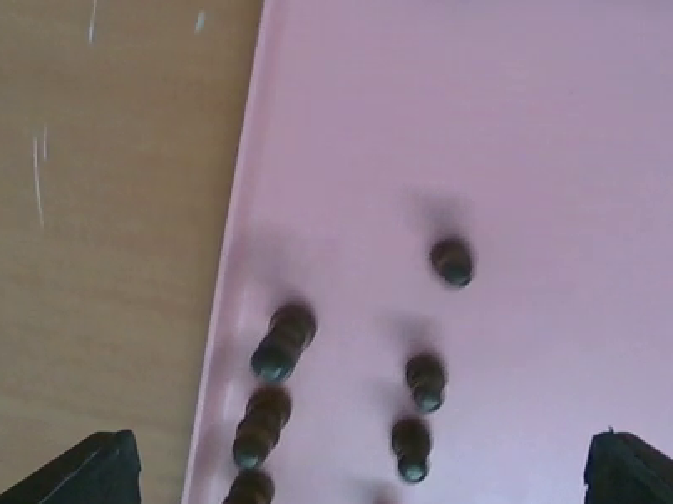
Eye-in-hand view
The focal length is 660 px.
Compute the x-y correction (tool frame, no approach) needed to point the gripper at the pink tray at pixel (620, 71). In millimeters, please. Just the number. Positive means left and down.
(-87, -30)
How far off are the gripper fingertips from the dark brown pawn at pixel (267, 417)? In millimeters, please. Just the number.
138
Given the gripper's current pointing direction, how far ahead of the fingertips is the pink tray? In millimeters, please. Just the number.
154
